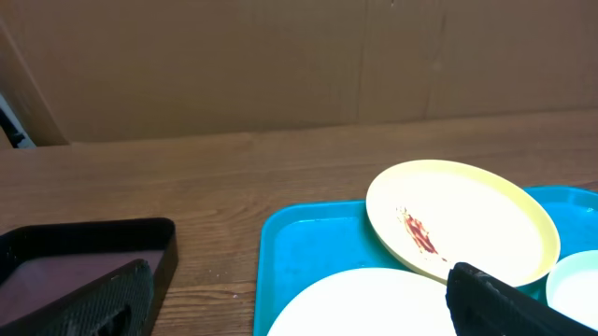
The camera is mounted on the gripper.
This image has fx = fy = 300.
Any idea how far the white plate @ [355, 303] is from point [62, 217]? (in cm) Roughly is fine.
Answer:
40 cm.
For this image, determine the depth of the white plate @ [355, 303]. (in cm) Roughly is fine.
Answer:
26 cm.
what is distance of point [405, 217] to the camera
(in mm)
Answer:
343 mm.
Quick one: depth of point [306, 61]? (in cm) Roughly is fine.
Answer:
55 cm.
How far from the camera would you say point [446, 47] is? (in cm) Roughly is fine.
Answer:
55 cm.
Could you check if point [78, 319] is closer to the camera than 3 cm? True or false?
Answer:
False.
